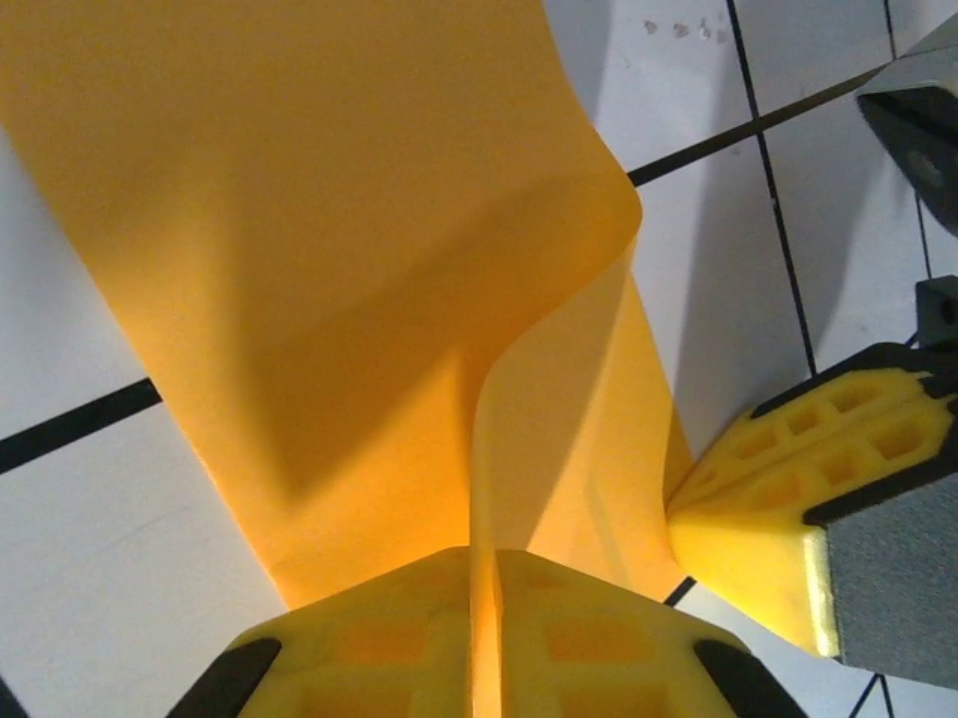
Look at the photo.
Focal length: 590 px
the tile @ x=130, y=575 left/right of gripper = left
